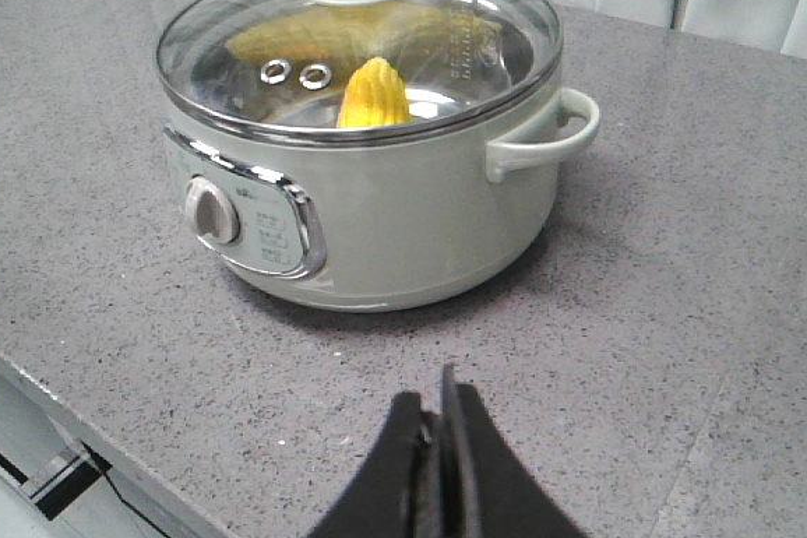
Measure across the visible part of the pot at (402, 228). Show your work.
Real size ~ 23.6 cm
Edge pixels: (184, 219), (562, 29)
Size in the image = sqrt((562 - 184)**2 + (219 - 29)**2) = 423 px
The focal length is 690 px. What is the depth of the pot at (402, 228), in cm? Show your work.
Depth = focal length * real size / size in the image = 690 * 23.6 / 423 = 38.5 cm
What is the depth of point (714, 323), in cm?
41.2
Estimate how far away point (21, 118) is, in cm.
62.4
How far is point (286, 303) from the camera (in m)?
0.44
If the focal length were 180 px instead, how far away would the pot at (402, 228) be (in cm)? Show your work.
Depth = focal length * real size / size in the image = 180 * 23.6 / 423 = 10.0 cm
